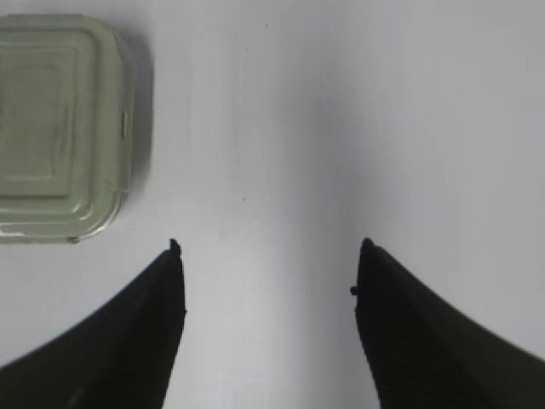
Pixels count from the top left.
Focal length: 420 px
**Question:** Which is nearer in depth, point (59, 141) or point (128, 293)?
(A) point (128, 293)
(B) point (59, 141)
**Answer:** A

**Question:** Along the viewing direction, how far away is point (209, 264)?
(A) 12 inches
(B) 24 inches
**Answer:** A

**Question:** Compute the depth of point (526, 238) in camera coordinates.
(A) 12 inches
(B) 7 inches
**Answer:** A

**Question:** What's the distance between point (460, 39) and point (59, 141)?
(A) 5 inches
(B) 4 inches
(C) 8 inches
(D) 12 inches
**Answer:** D

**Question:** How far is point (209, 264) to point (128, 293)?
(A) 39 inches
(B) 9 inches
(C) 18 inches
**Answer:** B

